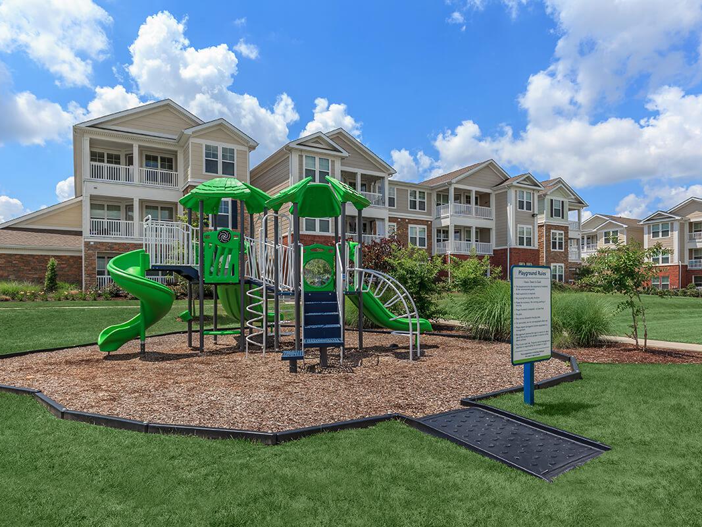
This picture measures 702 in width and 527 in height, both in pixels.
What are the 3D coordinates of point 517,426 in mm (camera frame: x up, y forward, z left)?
(-1688, 4736, -1727)

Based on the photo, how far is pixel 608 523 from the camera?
2915 millimetres

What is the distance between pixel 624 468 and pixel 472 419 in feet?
5.01

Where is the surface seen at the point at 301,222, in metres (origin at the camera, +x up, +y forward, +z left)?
(2.52, 28.16, 3.01)

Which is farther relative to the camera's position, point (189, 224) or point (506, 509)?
point (189, 224)

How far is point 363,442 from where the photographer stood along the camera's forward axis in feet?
13.9

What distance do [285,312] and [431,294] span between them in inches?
305

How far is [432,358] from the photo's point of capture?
9008 millimetres

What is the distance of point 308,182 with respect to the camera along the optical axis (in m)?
8.61

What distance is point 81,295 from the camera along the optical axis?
2189 centimetres

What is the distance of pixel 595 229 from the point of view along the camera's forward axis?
52.4 meters

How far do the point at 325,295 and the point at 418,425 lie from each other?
4.70 metres

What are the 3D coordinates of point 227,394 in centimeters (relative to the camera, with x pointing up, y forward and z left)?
(-172, 607, 162)

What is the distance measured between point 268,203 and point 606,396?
7027 mm

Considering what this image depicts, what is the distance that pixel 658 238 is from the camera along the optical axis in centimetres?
4730

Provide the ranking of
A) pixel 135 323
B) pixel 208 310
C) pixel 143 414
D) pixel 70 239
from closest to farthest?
pixel 143 414
pixel 135 323
pixel 208 310
pixel 70 239

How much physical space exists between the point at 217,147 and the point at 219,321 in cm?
1499

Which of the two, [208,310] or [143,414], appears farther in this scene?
[208,310]

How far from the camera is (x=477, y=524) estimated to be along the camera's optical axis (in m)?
2.88

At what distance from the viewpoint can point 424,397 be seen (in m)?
5.94

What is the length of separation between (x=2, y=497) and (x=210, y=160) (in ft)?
86.2

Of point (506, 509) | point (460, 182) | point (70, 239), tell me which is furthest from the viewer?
point (460, 182)
